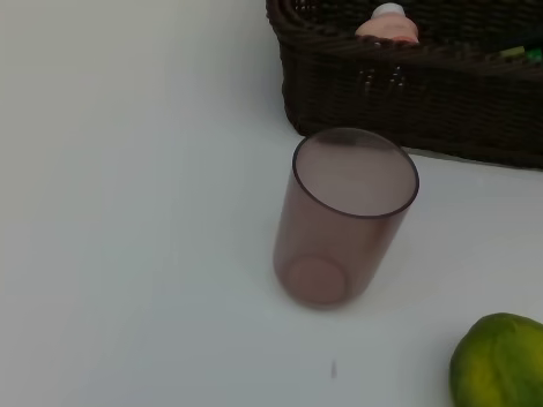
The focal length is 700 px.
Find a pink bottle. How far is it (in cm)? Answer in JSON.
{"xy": [388, 23], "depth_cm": 53.4}
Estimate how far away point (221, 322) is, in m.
0.423
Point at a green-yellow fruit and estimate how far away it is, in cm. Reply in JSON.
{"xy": [512, 374], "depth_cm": 36.1}
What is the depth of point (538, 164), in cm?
52.6
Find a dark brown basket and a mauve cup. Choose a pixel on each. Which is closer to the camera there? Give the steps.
Dark brown basket: at (434, 93), depth ~ 47.4 cm
Mauve cup: at (342, 220), depth ~ 35.6 cm
Compare the depths: 35.6 < 47.4
Closer: mauve cup
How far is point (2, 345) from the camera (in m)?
0.398
